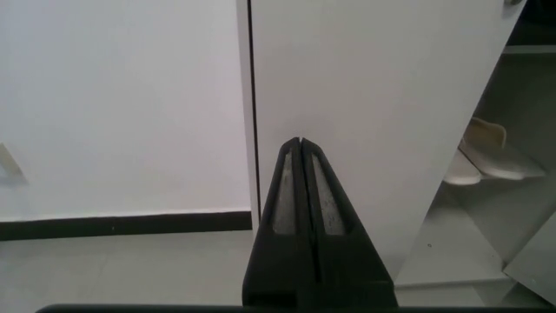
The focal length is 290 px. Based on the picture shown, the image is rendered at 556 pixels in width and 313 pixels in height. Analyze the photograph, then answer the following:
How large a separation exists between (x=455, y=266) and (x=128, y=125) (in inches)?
26.36

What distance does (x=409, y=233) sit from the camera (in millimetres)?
402

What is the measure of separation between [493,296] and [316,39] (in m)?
0.63

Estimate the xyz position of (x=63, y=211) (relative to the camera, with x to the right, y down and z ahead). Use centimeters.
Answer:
(-49.6, 12.1, 66.3)

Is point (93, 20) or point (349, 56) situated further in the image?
point (93, 20)

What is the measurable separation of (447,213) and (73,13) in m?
0.78

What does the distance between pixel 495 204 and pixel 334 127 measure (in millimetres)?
461

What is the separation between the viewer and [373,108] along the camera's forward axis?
0.887 ft

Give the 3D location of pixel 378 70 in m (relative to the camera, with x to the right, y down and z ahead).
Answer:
(0.088, -0.077, 0.248)

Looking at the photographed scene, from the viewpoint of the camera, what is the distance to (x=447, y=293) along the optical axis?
59.9 cm

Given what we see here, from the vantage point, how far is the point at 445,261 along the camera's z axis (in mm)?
535

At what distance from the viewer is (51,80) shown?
1.599 feet

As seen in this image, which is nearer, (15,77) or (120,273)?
(15,77)

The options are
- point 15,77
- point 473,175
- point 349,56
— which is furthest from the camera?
point 15,77

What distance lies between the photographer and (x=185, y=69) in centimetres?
48.8

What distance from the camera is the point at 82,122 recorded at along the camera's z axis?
1.756 ft

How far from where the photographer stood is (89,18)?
0.44 meters

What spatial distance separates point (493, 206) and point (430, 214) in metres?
0.11

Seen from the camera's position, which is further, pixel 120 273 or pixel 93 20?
pixel 120 273

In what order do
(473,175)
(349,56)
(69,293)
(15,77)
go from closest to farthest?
(349,56), (473,175), (15,77), (69,293)

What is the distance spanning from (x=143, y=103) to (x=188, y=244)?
1.153 ft

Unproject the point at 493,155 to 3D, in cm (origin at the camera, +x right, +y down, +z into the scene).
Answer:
(34.1, -0.7, 44.7)

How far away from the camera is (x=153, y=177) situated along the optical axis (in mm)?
620
